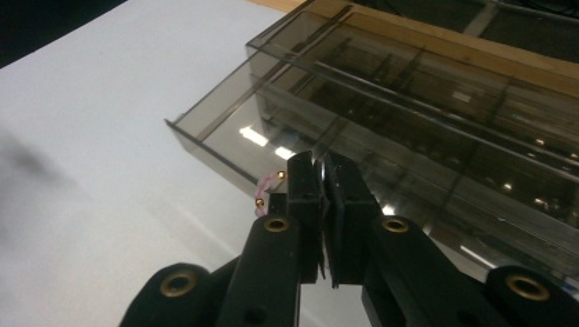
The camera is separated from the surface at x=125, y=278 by 220 millimetres.
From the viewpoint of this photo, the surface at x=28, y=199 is 266 millimetres away.
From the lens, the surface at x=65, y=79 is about 364 millimetres away.
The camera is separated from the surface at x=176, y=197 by 256 millimetres.
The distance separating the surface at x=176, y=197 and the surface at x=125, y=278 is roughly 70 millimetres.
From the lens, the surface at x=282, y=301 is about 50 millimetres away.
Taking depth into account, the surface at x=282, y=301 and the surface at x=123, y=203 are 251 millimetres apart.
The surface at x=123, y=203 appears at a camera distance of 257 millimetres.
